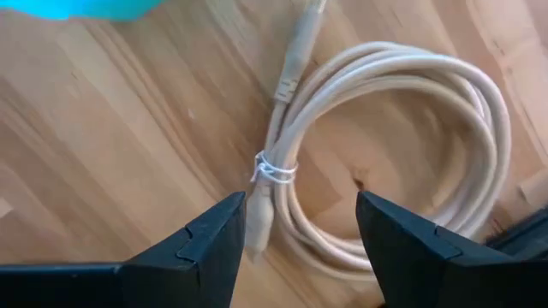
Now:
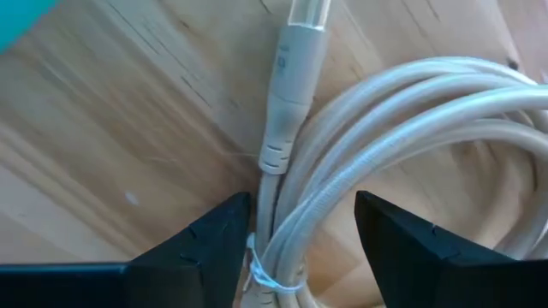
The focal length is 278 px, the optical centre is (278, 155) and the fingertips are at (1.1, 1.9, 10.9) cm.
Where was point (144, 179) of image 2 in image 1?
[202, 102]
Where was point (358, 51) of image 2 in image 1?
[345, 36]
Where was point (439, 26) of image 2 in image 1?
[401, 29]
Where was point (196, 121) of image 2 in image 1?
[242, 68]
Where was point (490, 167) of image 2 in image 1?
[441, 139]
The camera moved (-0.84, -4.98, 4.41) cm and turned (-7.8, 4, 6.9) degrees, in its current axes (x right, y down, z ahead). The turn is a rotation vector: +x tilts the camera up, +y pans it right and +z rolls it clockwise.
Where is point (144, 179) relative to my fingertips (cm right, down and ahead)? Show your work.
Same point in image 1: (202, 102)
Lens distortion: small
Corrected for the turn = (202, 102) rotated by (7.8, -4, -6.9) degrees = (169, 71)
Shift in y = 71 - 179 = -108 px
Pixels from centre = 71 - 155 = -84 px
Depth = (focal length * move down - pixels from centre * move ahead) / shift = (278 * (-4.98) - (-84) * 4.41) / (-108) = (-1384.44 - (-370.44)) / (-108) = -1014 / (-108) = 9.4 cm
Right of the camera = (x - centre x) * depth / focal length = (144 - 278) * 9.4 / 278 = -4.5 cm
Down from the camera = (y - centre y) * depth / focal length = (179 - 155) * 9.4 / 278 = 0.8 cm
Offset = (right, down, depth) - fingertips = (-4.5, 0.8, 9.4) - (1.1, 1.9, 10.9) = (-5.6, -1.1, -1.5) cm
Between the fingers? no
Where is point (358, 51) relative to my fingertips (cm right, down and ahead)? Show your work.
Same point in image 1: (345, 36)
Lens distortion: small
Corrected for the turn = (345, 36) rotated by (7.8, -4, -6.9) degrees = (311, -17)
Shift in y = -17 - 51 = -68 px
Pixels from centre = -17 - 155 = -172 px
Depth = (focal length * move down - pixels from centre * move ahead) / shift = (278 * (-4.98) - (-172) * 4.41) / (-68) = (-1384.44 - (-758.52)) / (-68) = -625.92 / (-68) = 9.2 cm
Right of the camera = (x - centre x) * depth / focal length = (358 - 278) * 9.2 / 278 = 2.6 cm
Down from the camera = (y - centre y) * depth / focal length = (51 - 155) * 9.2 / 278 = -3.4 cm
Offset = (right, down, depth) - fingertips = (2.6, -3.4, 9.2) - (1.1, 1.9, 10.9) = (1.5, -5.3, -1.7) cm
Between the fingers? no
